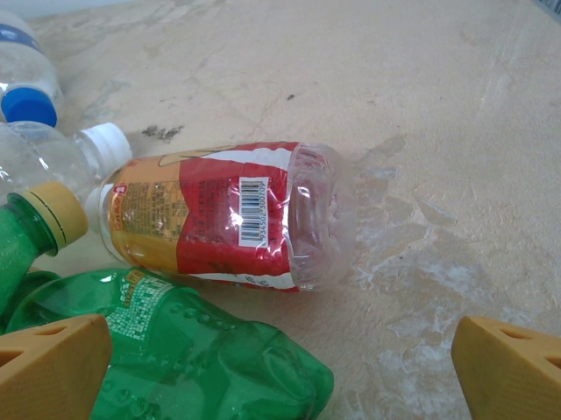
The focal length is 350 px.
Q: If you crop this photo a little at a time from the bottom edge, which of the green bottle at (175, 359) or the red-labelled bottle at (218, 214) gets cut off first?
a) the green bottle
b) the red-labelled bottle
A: a) the green bottle
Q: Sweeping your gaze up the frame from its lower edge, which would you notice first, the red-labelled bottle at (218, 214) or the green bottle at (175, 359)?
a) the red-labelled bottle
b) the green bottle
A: b) the green bottle
